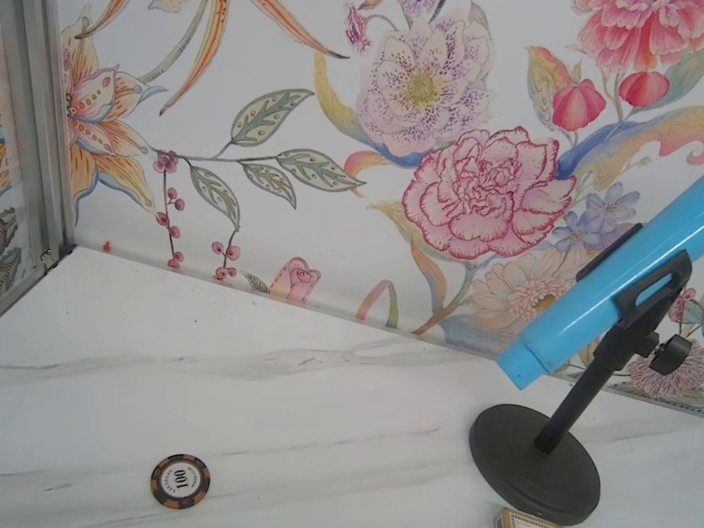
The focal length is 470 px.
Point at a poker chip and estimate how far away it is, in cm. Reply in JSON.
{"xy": [179, 480], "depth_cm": 32.5}
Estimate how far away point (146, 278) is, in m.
0.495
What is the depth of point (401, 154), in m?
0.455
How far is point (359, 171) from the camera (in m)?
0.469
